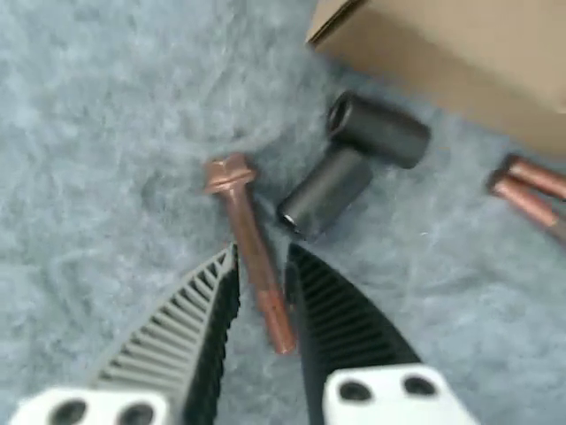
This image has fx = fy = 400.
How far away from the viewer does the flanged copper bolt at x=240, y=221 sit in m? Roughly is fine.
Somewhere near 0.13 m.
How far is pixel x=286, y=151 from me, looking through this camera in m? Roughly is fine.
It's roughly 0.14 m from the lens.
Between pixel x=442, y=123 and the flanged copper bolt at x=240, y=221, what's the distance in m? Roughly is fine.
Around 0.08 m, point to point.
